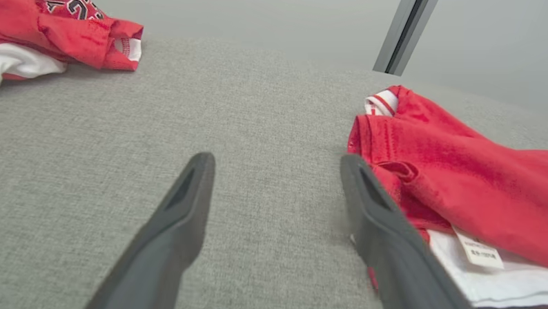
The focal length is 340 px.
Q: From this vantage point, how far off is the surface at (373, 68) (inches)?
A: It's 29.2 inches away.
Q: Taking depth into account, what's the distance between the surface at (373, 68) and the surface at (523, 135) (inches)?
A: approx 17.0 inches
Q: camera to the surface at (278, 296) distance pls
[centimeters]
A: The surface at (278, 296) sits about 16.8 centimeters away.
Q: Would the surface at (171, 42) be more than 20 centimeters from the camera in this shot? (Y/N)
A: Y
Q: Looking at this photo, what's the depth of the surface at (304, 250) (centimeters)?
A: Roughly 18.8 centimeters.
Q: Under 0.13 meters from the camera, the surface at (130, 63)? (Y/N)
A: N
